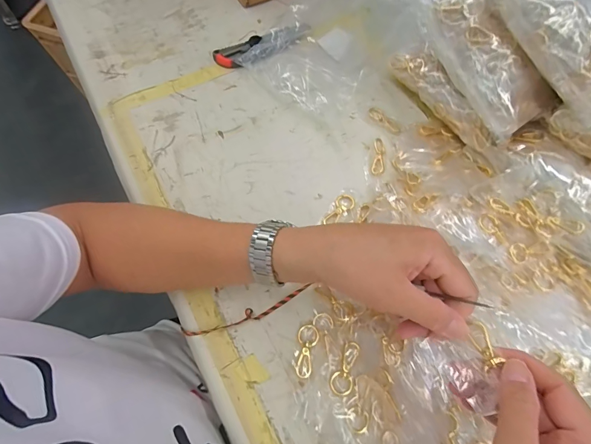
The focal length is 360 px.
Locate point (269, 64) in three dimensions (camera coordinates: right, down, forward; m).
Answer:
(-0.038, -0.226, 0.513)

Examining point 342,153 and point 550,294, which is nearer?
point 550,294

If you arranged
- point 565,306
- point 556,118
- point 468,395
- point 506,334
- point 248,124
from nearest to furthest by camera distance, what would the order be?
point 468,395
point 506,334
point 565,306
point 556,118
point 248,124

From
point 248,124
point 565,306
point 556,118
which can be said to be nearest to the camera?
point 565,306

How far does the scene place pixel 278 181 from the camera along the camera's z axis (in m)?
0.441

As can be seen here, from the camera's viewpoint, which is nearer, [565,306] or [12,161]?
[565,306]

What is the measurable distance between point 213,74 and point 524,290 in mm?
473

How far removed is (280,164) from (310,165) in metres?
0.039

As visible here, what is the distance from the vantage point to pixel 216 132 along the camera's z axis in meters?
0.471

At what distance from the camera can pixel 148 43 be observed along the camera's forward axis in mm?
531

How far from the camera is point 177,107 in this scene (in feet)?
1.594

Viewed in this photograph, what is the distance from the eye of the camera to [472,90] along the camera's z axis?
399mm

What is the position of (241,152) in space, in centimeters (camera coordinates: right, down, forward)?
(-6.9, -8.9, 45.6)

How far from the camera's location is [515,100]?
378 mm

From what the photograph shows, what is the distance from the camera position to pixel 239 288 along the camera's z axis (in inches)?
15.19

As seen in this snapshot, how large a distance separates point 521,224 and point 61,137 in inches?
70.93

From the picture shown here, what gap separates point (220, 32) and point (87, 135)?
1363mm

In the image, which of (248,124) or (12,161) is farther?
(12,161)

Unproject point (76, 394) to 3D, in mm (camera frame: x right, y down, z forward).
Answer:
(-142, 112, 231)

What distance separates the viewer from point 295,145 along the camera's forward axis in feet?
1.529

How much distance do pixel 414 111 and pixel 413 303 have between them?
332mm

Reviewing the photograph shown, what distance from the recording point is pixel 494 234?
0.375m

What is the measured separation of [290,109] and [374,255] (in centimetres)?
29.4
